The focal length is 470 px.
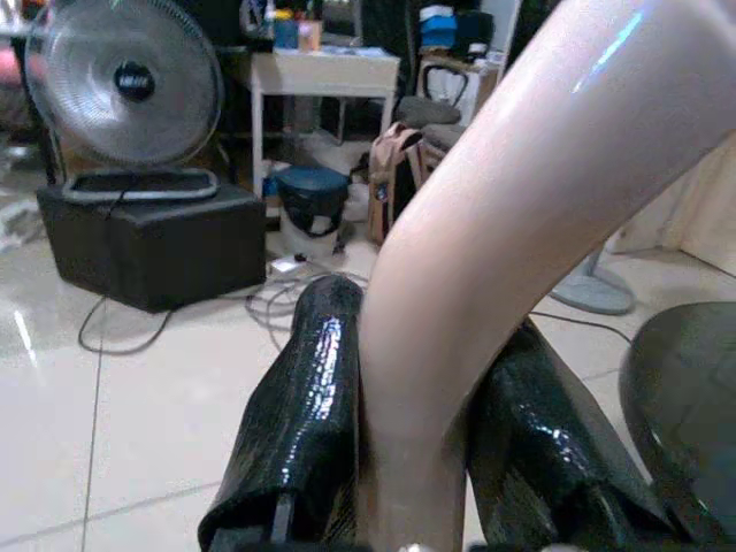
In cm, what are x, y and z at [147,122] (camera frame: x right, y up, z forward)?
(-53.1, 35.9, 110.5)

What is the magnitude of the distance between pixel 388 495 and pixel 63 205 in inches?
51.76

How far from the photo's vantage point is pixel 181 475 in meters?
0.865

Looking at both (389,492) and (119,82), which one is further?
(119,82)

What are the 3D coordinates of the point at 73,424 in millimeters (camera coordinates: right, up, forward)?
(-590, -303, 920)

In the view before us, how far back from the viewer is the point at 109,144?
1.085m

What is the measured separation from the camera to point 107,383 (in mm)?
1009

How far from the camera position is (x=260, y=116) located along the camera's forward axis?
4.646 ft

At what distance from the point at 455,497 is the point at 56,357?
122.5cm

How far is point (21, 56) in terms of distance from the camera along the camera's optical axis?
114.7 centimetres

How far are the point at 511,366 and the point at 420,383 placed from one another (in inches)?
0.49

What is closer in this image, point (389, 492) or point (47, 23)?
point (389, 492)

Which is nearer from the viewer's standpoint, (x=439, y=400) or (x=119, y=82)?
(x=439, y=400)

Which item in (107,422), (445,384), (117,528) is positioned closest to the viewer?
(445,384)

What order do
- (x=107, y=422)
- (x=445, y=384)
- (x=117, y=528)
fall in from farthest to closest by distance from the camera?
(x=107, y=422) > (x=117, y=528) > (x=445, y=384)

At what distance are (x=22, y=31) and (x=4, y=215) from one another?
61.1 centimetres

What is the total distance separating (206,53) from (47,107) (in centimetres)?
37.5

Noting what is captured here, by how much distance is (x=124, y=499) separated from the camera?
82.2 cm

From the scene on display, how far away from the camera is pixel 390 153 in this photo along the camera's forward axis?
1.516 metres

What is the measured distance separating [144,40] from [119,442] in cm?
87.7

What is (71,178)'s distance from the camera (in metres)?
1.185

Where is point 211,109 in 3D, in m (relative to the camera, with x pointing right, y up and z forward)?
(-0.404, 0.414, 1.178)

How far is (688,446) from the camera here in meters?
0.541
